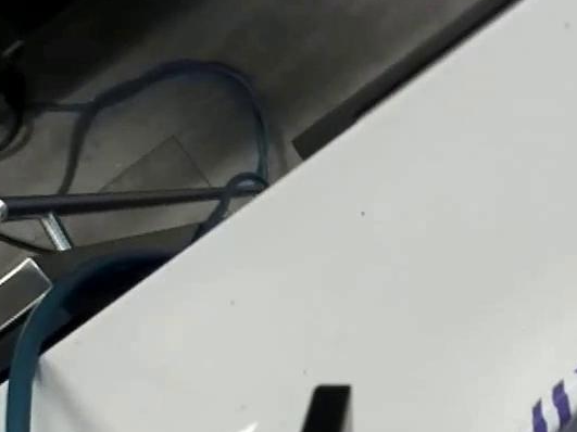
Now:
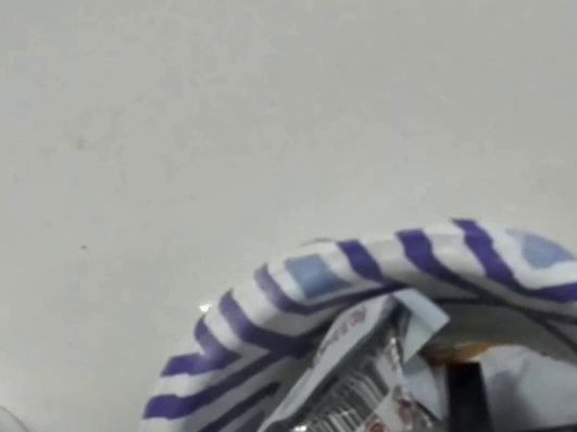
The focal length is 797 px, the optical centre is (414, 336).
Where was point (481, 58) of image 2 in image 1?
out of view
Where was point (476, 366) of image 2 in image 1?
moved
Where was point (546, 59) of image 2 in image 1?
out of view
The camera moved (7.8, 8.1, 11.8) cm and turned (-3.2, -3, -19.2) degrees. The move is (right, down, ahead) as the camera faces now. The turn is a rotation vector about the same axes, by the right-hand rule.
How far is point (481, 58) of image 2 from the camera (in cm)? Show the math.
Match in image 1: out of view, so can't triangulate
Depth by eye ≈ 19.4 cm
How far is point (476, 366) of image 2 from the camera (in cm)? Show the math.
Match in image 1: it moved, so can't triangulate
Depth by eye ≈ 16.2 cm
